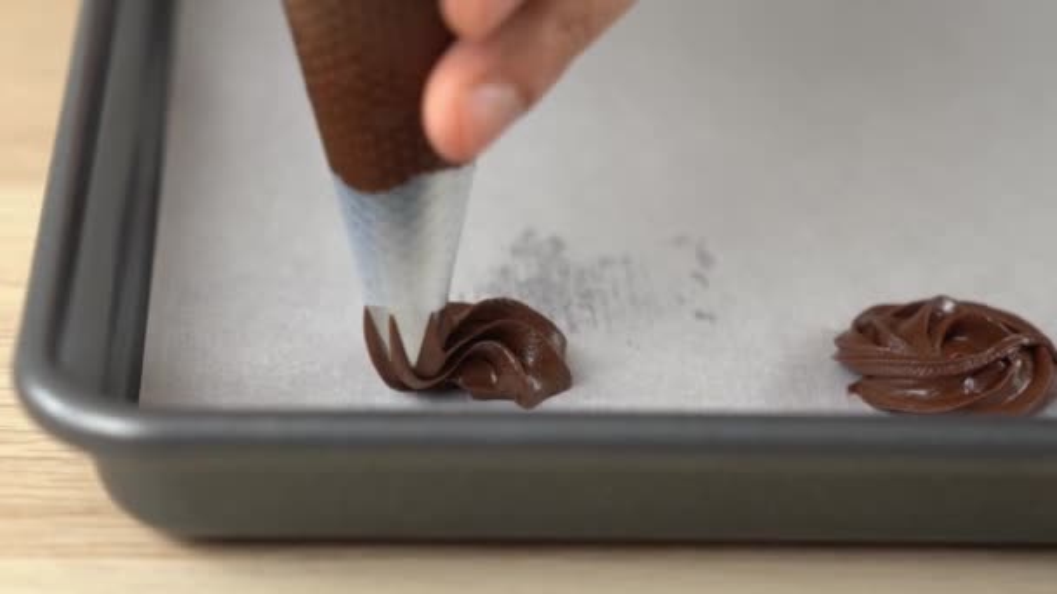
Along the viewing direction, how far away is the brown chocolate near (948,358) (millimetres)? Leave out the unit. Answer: 410
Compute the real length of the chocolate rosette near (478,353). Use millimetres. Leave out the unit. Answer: 35
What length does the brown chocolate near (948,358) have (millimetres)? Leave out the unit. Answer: 40
